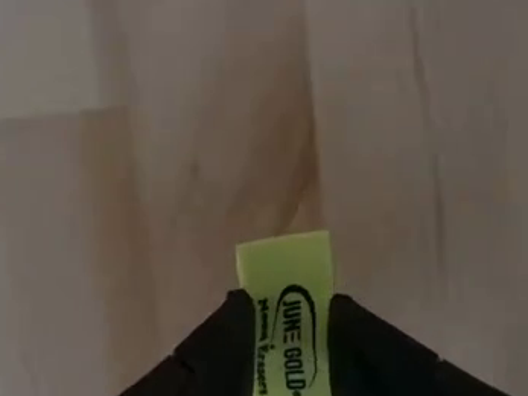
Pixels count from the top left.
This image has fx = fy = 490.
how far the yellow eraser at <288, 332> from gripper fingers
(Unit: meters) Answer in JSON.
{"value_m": 0.004}
